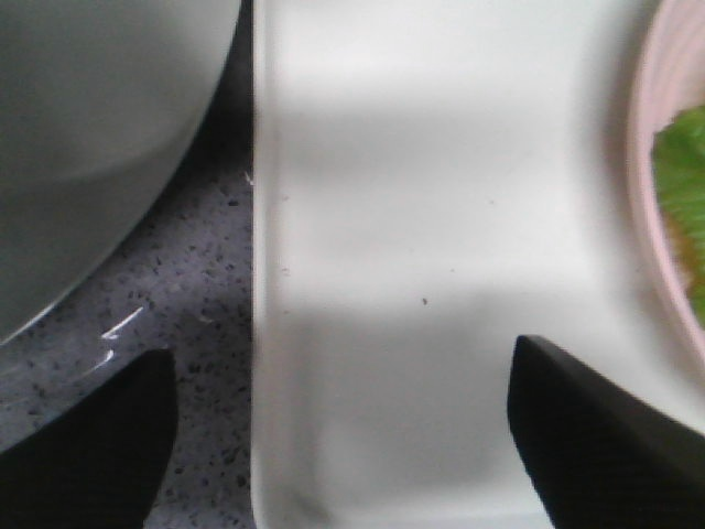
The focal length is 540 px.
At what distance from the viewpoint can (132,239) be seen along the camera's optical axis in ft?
0.501

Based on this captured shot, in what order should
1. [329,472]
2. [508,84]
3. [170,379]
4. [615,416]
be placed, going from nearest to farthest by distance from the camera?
[615,416], [170,379], [329,472], [508,84]

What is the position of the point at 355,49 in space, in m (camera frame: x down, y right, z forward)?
(-0.059, 0.004, 0.166)

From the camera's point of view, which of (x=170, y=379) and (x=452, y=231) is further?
(x=452, y=231)

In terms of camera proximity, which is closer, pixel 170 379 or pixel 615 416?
pixel 615 416

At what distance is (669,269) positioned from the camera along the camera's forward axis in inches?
6.02

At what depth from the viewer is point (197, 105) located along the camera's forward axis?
0.157 metres

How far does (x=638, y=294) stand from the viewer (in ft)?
0.536

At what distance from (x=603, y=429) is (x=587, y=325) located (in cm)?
7.9

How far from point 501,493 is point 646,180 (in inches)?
3.79

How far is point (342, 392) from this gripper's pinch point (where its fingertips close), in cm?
3.4

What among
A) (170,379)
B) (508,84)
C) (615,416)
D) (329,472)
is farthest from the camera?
(508,84)

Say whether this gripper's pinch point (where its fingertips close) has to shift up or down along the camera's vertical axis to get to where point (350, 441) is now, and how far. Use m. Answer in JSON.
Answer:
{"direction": "down", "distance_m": 0.025}

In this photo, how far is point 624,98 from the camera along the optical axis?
171 millimetres

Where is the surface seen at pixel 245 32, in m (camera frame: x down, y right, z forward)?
(-0.063, -0.029, 0.163)

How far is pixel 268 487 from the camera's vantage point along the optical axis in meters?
0.145

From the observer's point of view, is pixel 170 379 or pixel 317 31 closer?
pixel 170 379

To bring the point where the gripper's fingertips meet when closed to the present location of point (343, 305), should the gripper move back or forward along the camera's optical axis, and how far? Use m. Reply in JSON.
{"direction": "forward", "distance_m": 0.035}

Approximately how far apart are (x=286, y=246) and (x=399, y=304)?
3.7 cm

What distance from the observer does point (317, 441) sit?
0.149 metres

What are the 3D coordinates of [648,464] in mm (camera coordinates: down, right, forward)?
(31, 42, 75)

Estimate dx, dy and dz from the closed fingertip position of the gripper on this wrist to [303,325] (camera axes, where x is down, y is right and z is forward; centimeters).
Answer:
(-0.6, -1.2, 3.3)

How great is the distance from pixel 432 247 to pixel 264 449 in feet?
0.240

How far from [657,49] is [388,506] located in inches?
5.88

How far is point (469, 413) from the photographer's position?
153mm

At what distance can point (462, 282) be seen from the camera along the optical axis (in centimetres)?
16.0

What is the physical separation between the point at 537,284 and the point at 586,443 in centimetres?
7.4
